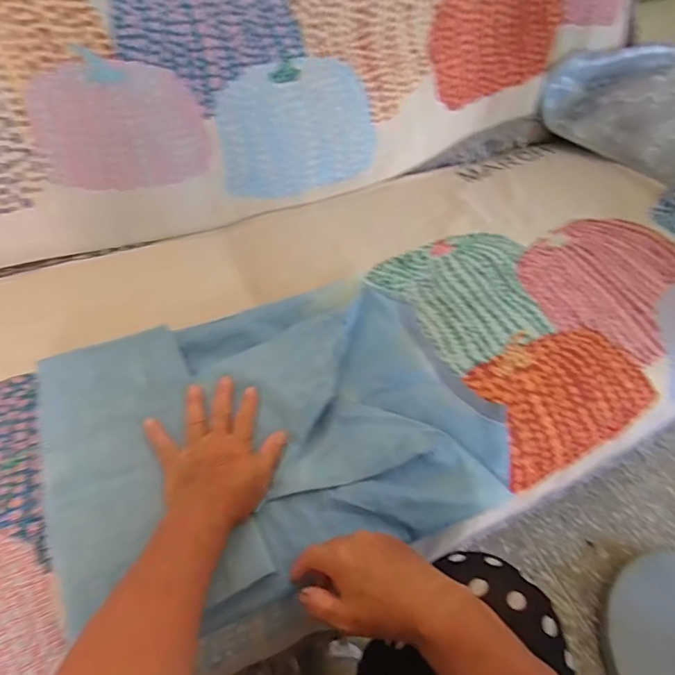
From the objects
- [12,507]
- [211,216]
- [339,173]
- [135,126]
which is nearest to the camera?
[12,507]

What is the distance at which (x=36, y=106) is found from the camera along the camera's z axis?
61.9cm

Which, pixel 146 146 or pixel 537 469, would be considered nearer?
pixel 537 469

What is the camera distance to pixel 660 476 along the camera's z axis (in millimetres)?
957

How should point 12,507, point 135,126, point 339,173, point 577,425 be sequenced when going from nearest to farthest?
point 12,507
point 577,425
point 135,126
point 339,173

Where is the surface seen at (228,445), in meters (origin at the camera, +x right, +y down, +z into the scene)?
(-0.112, 0.111, 0.475)

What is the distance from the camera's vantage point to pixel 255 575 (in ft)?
1.387

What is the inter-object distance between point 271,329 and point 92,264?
33.0 centimetres

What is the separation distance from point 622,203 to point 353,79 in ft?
1.682

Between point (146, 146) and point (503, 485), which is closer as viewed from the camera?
point (503, 485)

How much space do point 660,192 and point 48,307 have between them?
98.0 centimetres

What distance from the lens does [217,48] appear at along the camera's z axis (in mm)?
692

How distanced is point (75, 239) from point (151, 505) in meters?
0.450

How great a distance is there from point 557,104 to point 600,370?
0.613m

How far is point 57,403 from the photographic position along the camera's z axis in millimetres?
480

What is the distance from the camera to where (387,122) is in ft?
2.719

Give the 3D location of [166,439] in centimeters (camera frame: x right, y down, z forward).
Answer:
(-17.6, 10.5, 47.6)

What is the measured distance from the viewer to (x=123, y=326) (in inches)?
24.61

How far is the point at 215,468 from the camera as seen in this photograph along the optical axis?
450 mm

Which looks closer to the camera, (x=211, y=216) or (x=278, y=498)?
(x=278, y=498)

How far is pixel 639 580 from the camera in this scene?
2.745 ft

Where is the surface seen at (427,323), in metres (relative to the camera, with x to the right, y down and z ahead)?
(0.123, -0.020, 0.634)

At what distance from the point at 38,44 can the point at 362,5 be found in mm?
487
